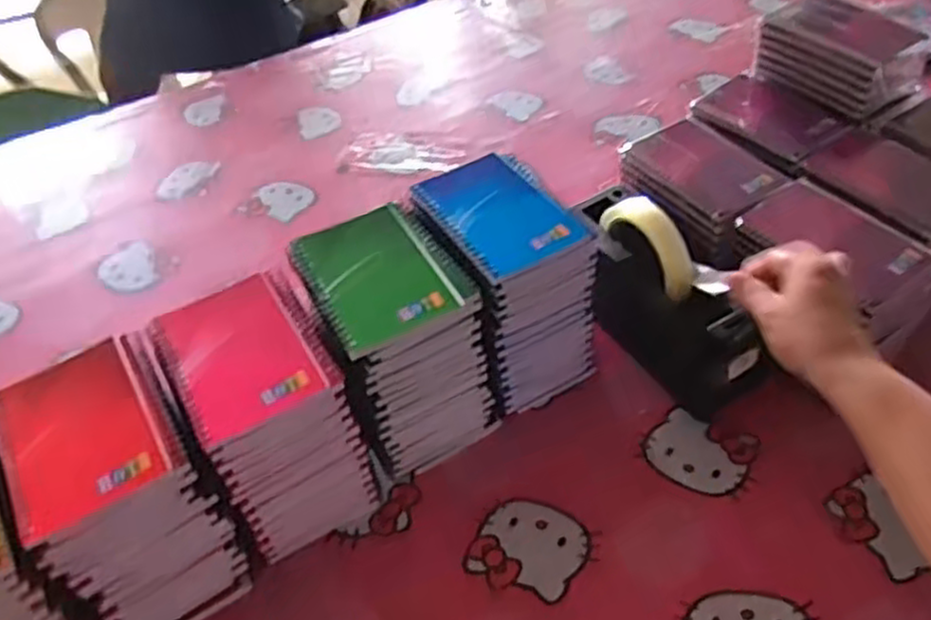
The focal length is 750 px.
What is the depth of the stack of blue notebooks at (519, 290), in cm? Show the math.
Opposite edges: (474, 160), (572, 387)
Real span ≈ 20.5 cm
Span in the image = √((572 − 474)² + (387 − 160)²) = 247 px
Depth = focal length × real span ÷ span in the image = 750 × 20.5 ÷ 247 = 62.2 cm
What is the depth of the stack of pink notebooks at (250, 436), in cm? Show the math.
Opposite edges: (215, 292), (332, 531)
Real span ≈ 19.5 cm
Span in the image = √((332 − 215)² + (531 − 292)²) = 266 px
Depth = focal length × real span ÷ span in the image = 750 × 19.5 ÷ 266 = 55.0 cm
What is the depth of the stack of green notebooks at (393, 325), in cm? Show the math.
Opposite edges: (359, 215), (460, 451)
Real span ≈ 20.0 cm
Span in the image = √((460 − 359)² + (451 − 215)²) = 257 px
Depth = focal length × real span ÷ span in the image = 750 × 20.0 ÷ 257 = 58.4 cm
